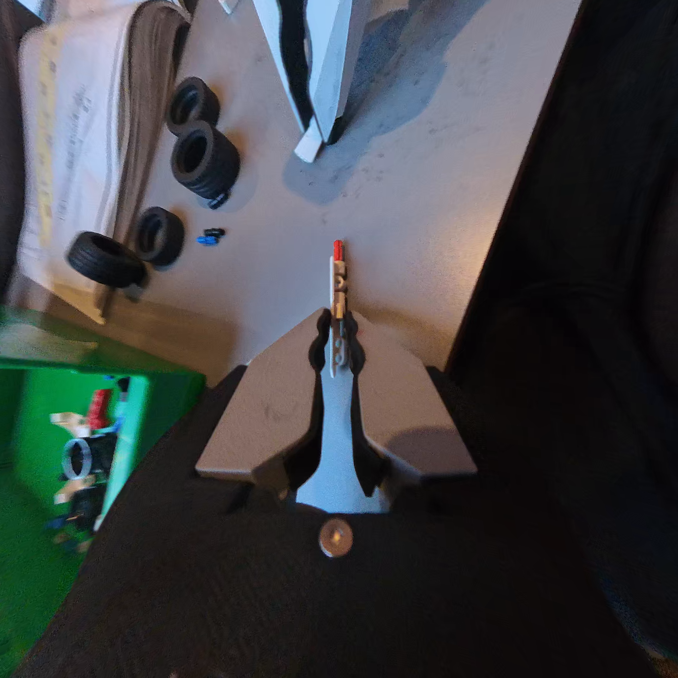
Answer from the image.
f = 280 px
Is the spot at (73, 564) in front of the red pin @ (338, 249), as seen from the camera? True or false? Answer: False
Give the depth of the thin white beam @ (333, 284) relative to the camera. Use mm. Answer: Maybe 150 millimeters.
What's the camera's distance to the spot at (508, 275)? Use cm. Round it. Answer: It's roughly 24 centimeters from the lens.
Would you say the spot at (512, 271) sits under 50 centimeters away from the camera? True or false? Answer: True
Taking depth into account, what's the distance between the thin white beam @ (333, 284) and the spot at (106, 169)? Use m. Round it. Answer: roughly 0.23 meters
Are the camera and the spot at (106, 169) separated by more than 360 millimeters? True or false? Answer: False
